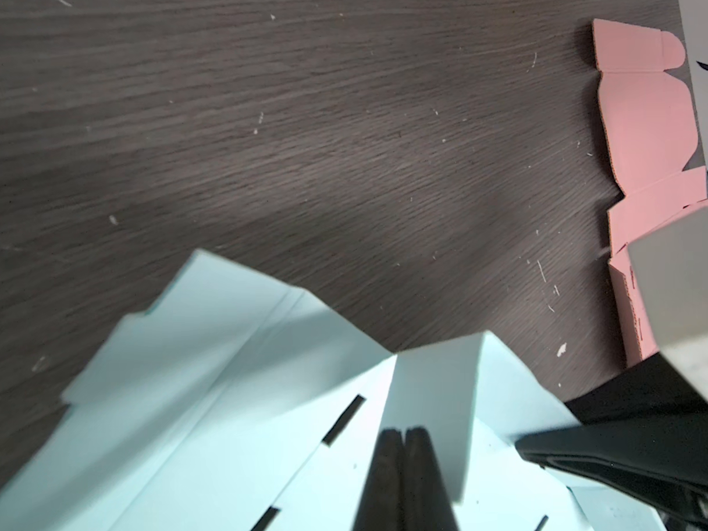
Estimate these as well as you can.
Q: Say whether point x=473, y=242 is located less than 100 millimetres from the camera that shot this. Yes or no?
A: no
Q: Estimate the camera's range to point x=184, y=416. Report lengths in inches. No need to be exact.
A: 5 inches
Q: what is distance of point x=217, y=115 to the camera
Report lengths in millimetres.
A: 148 millimetres
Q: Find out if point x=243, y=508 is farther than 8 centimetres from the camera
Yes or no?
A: yes
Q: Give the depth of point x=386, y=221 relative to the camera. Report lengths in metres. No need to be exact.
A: 0.19 metres
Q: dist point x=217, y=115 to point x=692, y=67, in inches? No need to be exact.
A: 24 inches
